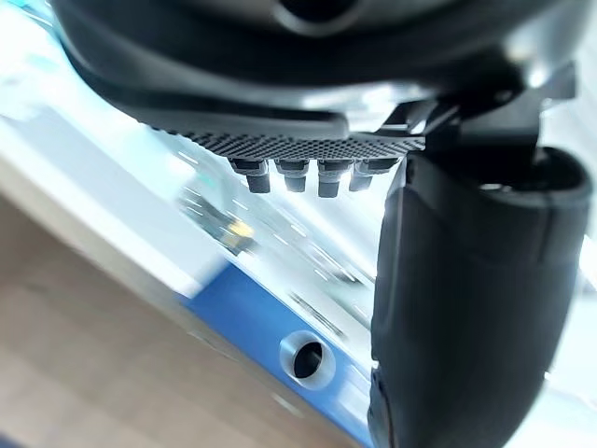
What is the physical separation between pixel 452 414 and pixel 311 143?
6.7 centimetres

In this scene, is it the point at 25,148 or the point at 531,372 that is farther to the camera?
the point at 25,148

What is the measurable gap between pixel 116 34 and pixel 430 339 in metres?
0.07

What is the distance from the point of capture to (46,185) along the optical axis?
16.6 cm

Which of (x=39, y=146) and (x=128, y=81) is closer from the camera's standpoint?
(x=128, y=81)

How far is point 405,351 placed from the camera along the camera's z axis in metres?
0.06

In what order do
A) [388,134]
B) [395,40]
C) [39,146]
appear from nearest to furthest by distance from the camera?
[395,40], [388,134], [39,146]

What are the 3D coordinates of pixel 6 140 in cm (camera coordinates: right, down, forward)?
(-19.6, -6.2, 17.4)

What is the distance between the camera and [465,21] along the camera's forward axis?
3.6cm

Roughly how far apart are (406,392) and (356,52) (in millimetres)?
67

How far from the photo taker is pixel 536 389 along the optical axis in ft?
0.17

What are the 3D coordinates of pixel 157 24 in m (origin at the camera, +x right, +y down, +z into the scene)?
(-0.021, -0.029, 0.038)

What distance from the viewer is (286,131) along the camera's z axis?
0.06 meters

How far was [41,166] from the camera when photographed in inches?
6.92

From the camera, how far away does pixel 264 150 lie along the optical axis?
0.08m

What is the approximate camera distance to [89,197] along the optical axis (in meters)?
0.19

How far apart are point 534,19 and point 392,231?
39 millimetres

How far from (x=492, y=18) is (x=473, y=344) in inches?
1.95

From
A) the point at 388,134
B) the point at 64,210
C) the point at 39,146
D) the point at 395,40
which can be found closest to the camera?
the point at 395,40

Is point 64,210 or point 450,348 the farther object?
point 64,210

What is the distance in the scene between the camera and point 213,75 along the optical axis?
0.139ft

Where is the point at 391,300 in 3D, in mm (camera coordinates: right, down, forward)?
(18, 14, 63)
